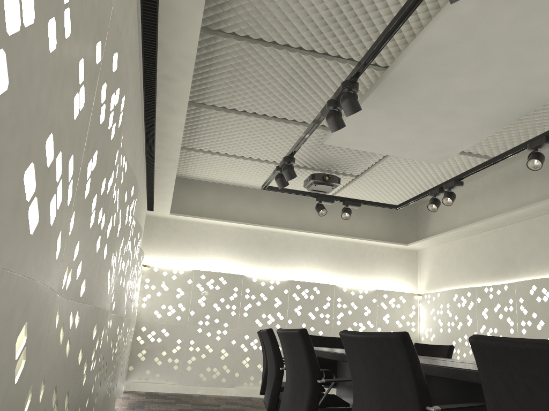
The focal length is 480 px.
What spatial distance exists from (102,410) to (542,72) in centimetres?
298

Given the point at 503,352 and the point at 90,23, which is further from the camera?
the point at 503,352

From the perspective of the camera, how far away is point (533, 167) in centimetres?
309

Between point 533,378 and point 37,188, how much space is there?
1076 mm

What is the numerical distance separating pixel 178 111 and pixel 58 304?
6.93 ft

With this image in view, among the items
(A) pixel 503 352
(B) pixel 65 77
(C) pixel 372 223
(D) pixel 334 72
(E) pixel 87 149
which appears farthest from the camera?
(C) pixel 372 223

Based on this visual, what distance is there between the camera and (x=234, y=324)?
5657 millimetres

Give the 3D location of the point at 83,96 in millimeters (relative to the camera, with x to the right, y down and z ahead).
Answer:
(-372, -213, 927)

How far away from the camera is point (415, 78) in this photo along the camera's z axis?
265 centimetres

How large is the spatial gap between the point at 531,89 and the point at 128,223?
7.56 ft

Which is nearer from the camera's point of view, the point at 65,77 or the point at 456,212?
the point at 65,77

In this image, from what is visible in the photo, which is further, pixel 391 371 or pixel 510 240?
pixel 510 240

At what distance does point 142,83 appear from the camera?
2670 millimetres

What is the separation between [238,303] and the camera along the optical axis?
5.72 metres

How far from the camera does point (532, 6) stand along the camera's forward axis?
2029 millimetres

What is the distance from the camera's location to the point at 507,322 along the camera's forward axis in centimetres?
467

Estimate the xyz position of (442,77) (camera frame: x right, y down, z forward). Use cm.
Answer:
(92, -70, 261)

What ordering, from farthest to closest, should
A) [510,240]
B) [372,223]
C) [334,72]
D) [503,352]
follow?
[372,223] → [510,240] → [334,72] → [503,352]

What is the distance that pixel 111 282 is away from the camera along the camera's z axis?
1.88m

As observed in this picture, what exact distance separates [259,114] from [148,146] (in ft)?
3.15

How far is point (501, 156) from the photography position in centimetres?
341

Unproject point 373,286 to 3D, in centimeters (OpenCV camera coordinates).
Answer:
(133, 108, 636)

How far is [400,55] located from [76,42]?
2.04m
